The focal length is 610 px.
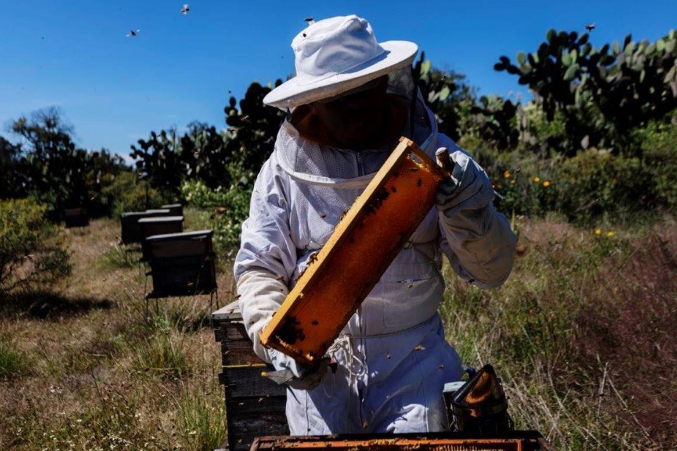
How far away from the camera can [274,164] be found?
2.32 m

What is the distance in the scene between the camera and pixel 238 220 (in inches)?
395

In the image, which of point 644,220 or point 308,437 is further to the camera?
point 644,220

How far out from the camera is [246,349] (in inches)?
121

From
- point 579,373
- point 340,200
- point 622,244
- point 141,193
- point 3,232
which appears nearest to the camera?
point 340,200

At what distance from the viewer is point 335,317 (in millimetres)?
1749

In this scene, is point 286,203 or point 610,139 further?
point 610,139

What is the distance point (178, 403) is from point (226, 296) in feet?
10.7

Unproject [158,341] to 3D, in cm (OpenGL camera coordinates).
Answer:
(-147, -94, -496)

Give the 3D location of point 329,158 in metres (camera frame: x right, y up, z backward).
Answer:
(-0.03, 0.24, -2.18)

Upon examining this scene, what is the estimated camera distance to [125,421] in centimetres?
388

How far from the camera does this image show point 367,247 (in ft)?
5.72

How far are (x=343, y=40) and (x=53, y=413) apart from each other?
3643 mm

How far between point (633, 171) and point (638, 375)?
852 cm

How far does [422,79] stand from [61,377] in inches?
308

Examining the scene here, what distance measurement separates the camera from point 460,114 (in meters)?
15.7

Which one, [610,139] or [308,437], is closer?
[308,437]

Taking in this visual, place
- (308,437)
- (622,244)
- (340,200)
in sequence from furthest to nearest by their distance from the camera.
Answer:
(622,244), (340,200), (308,437)

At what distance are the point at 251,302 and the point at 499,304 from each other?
3241mm

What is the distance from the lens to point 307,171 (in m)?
2.20

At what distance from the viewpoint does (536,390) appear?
3.24 m

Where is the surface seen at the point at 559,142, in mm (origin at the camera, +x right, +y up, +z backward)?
(4737, 1774, -13091)

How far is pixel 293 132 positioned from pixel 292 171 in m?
0.16
